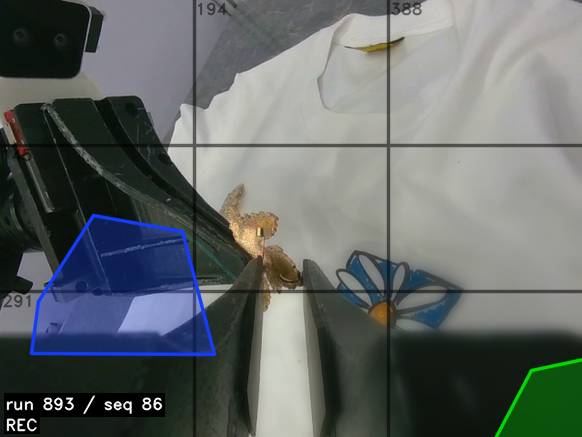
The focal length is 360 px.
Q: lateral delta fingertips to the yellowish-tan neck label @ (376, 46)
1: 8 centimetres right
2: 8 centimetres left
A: 1
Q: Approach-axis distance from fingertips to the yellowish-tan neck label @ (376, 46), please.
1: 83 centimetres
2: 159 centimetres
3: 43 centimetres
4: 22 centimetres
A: 4
